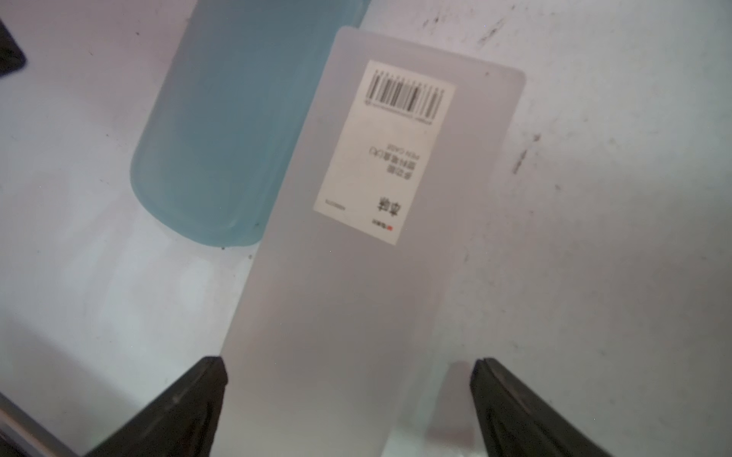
Query: How far do you have to raise or lower the gripper, in its own frame, to point straight at the barcode label at pixel x=387, y=150? A rough figure will do.
Result: 7 centimetres up
Query: Tell me how far into the scene the barcode label at pixel x=387, y=150 sits, measured from the camera. A rough figure will do.
Result: 9 centimetres
Query: How far do I need to slide sideways to line up with the barcode label at pixel x=387, y=150? A rough figure will do.
Result: 1 centimetre right
